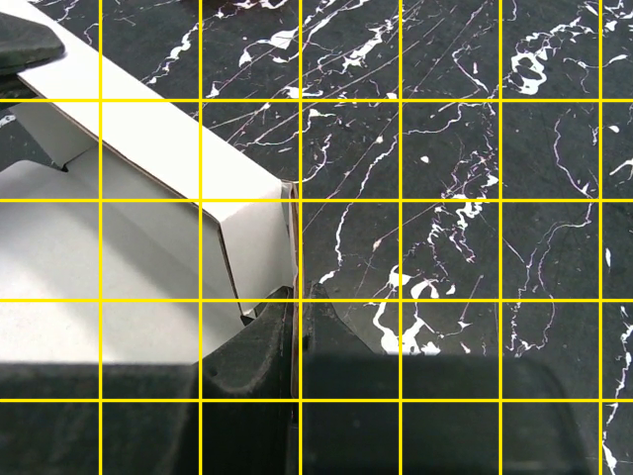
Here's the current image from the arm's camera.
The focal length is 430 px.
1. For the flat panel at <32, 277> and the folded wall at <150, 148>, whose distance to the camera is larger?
The flat panel.
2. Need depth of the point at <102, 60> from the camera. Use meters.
0.136 m.
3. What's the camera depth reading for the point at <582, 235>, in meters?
0.212 m.
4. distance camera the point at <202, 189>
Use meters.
0.112 m.
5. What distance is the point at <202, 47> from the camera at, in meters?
0.260 m.
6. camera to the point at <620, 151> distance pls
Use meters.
0.244 m.
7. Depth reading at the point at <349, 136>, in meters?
0.233 m.
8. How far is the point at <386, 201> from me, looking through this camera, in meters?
0.213 m.
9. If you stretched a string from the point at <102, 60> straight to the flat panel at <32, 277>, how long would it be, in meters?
0.099 m.
